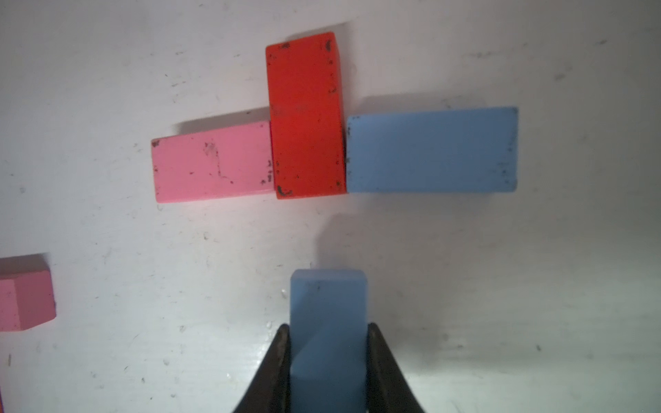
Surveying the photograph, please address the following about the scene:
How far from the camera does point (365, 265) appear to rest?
10.6 cm

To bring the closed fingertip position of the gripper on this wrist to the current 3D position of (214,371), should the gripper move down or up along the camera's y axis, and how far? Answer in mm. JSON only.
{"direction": "down", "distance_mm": 32}

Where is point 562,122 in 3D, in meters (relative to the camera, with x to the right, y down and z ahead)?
(0.091, -0.030, 0.090)

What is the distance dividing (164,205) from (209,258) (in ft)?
0.12

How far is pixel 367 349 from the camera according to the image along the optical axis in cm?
8.4

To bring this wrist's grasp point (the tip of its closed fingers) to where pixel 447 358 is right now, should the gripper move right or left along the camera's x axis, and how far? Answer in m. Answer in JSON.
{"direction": "right", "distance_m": 0.051}

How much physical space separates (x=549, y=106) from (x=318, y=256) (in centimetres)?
11.0

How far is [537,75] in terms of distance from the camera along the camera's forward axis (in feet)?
0.30

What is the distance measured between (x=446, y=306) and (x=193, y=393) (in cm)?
13.8

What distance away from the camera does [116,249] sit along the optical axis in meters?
0.13

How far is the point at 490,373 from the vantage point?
0.10 m

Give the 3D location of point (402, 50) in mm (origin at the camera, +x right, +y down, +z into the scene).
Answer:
(32, -62, 100)

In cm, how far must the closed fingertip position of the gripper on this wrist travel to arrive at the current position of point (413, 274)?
4.4

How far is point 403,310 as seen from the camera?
10.4cm

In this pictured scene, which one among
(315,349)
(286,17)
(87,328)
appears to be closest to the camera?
(315,349)

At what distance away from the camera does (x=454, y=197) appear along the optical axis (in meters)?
0.10

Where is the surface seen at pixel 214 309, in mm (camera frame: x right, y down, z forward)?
(-60, 51, 121)

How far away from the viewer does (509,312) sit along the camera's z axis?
0.316 ft

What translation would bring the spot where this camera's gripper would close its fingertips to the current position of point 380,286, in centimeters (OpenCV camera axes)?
(2.3, -1.6, 1.0)

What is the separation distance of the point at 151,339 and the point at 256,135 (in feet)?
0.40

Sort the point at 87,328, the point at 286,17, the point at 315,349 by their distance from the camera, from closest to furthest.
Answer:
the point at 315,349, the point at 286,17, the point at 87,328

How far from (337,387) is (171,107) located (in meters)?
0.14

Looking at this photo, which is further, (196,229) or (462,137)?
(196,229)

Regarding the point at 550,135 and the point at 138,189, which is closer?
the point at 550,135

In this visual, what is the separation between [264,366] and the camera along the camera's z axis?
72 mm

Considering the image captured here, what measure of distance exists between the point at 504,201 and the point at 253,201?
0.364 feet

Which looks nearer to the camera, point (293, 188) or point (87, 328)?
point (293, 188)
